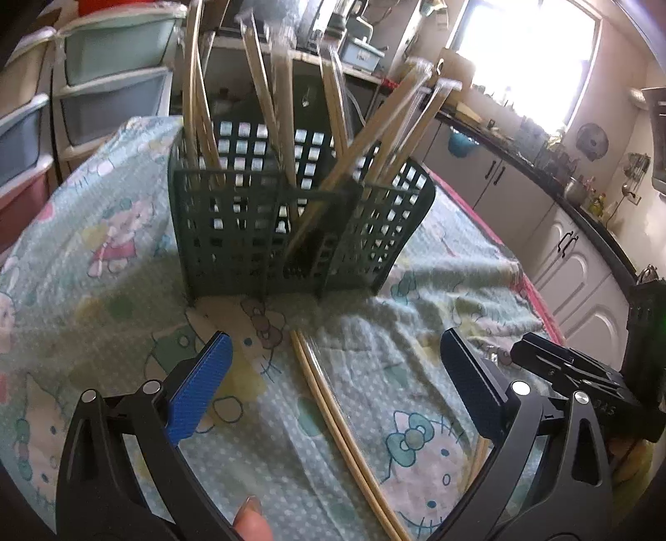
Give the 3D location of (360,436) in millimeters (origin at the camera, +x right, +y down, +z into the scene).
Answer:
(18, 110, 139)

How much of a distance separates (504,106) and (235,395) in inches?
86.00

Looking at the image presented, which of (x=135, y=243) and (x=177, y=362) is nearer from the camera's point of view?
(x=177, y=362)

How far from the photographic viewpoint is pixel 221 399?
130 mm

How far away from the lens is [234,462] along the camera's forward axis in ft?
0.34

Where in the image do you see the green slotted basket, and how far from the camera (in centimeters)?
[249,232], 15.2 centimeters

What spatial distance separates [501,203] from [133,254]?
160.7 centimetres

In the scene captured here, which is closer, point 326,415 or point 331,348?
point 326,415

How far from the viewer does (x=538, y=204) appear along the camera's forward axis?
110.4 centimetres

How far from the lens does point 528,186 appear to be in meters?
1.09

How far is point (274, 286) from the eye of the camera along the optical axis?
0.646ft

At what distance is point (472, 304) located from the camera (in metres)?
0.27

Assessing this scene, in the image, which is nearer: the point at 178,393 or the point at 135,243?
the point at 178,393

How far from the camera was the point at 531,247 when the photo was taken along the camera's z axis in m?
1.14

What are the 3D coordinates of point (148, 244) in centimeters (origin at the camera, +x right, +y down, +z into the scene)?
(-16.8, -2.0, 19.1)

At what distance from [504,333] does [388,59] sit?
1.86m

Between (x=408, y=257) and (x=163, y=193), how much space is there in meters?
0.30

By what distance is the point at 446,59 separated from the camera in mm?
1302
